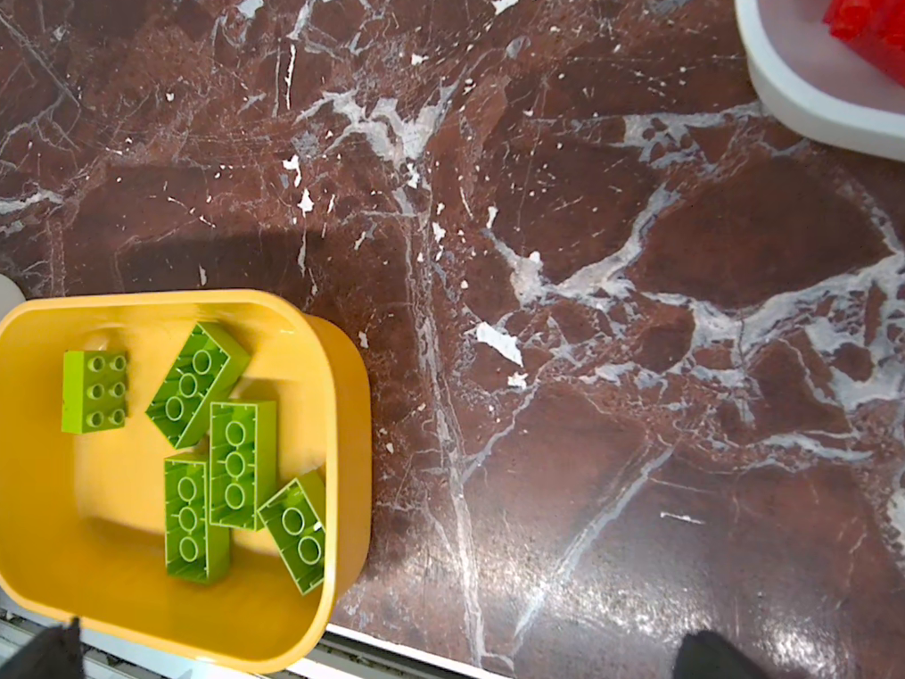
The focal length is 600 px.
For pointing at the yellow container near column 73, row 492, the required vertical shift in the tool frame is down.
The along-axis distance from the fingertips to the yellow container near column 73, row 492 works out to 25.1 cm.
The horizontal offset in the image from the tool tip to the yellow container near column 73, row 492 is 19.4 cm left.
